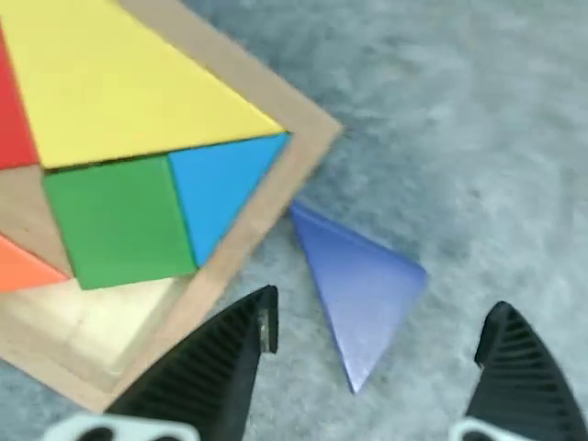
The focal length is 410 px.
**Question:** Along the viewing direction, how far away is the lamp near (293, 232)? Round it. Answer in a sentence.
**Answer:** I can't answer that: there isn't a lamp in the photo.

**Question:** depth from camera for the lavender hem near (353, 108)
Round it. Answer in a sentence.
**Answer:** I can't see the lavender hem here.

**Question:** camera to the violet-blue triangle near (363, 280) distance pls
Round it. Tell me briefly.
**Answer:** Roughly 13 cm from the viewpoint.

